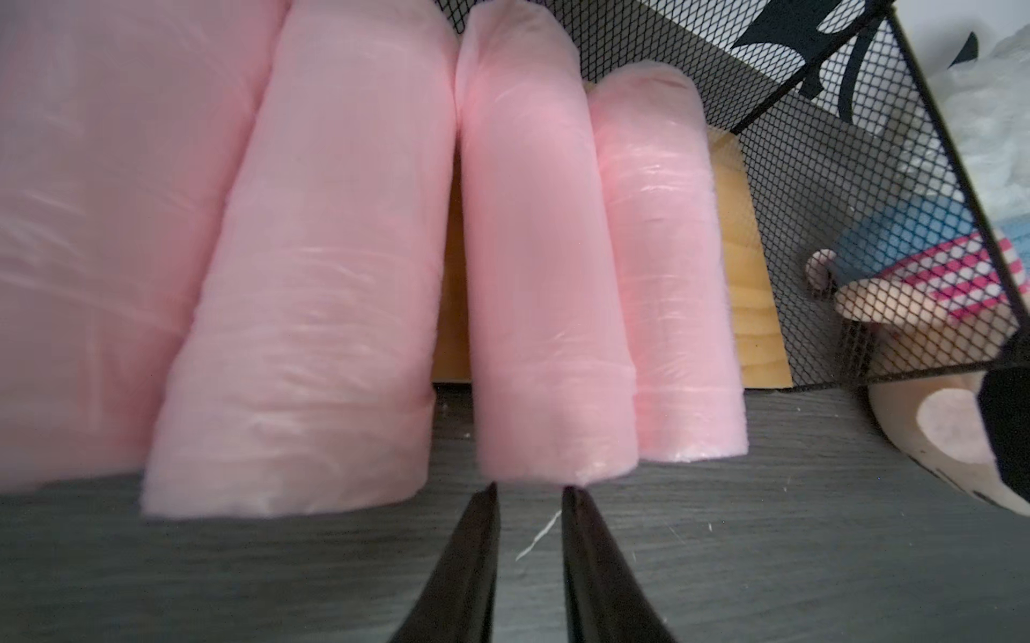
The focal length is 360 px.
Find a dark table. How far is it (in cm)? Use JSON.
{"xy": [780, 556], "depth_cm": 16.9}
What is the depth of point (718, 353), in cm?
11.2
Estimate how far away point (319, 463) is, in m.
0.064
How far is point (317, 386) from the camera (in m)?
0.067
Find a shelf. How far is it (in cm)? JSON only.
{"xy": [749, 312], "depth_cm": 18.8}
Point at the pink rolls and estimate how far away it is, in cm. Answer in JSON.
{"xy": [535, 277], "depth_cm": 9.3}
